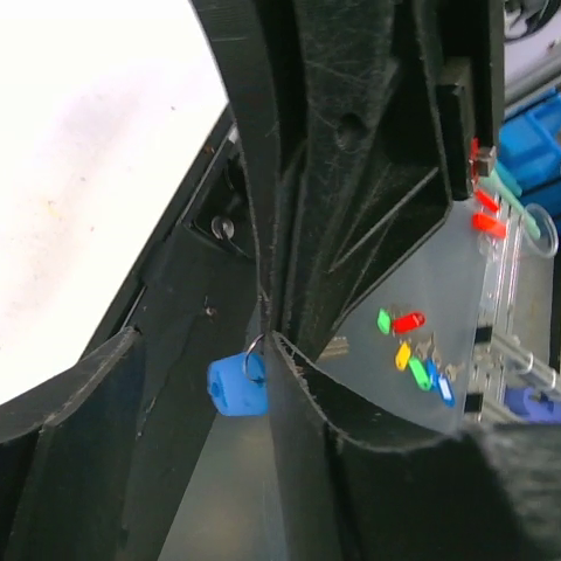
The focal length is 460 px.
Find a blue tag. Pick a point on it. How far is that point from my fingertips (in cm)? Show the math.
Where the fingertips would meet: at (202, 338), depth ≈ 14.9 cm
Blue tag: at (237, 394), depth ≈ 16.7 cm
Forward = object depth - fingertip depth = 16.7 - 14.9 = 1.8 cm
Right of the fingertips ≈ 1.2 cm
Down from the fingertips ≈ 2.2 cm
Distance = √(forward² + right² + down²) = √(1.8² + 1.2² + 2.2²) = 3.1 cm
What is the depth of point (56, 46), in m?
0.52
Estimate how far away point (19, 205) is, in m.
0.46
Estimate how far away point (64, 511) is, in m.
0.08
